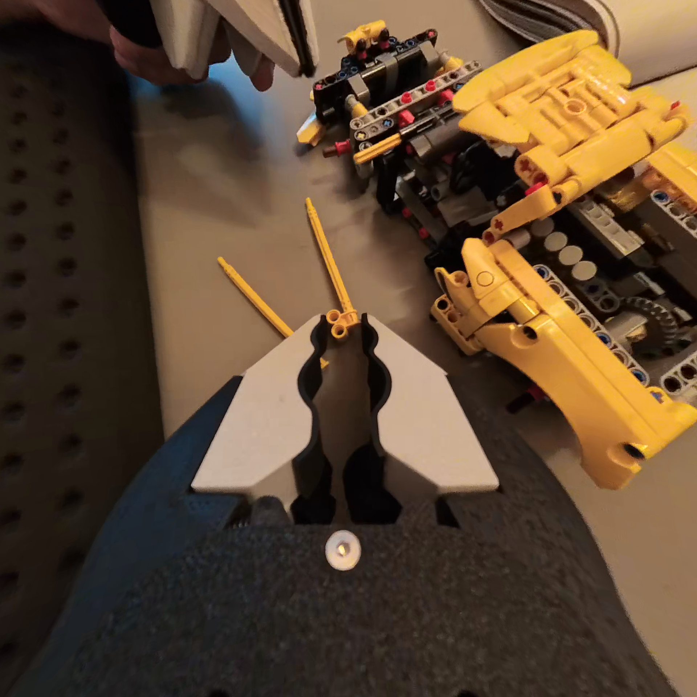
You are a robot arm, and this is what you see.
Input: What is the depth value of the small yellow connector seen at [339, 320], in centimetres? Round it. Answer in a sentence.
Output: Seen from the camera, the small yellow connector seen at [339, 320] lies at a depth of 14 centimetres.
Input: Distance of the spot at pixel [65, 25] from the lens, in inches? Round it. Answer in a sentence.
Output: The depth of the spot at pixel [65, 25] is 7 inches.
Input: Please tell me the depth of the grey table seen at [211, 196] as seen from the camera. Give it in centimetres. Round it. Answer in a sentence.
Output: Along the camera's viewing axis, the grey table seen at [211, 196] is 18 centimetres out.
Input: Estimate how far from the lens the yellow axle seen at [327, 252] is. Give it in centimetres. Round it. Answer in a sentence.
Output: From where the picture was taken, the yellow axle seen at [327, 252] is about 16 centimetres away.
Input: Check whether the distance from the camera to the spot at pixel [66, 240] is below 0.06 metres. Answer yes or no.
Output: No
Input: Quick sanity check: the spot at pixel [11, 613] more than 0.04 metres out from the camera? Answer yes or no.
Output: Yes
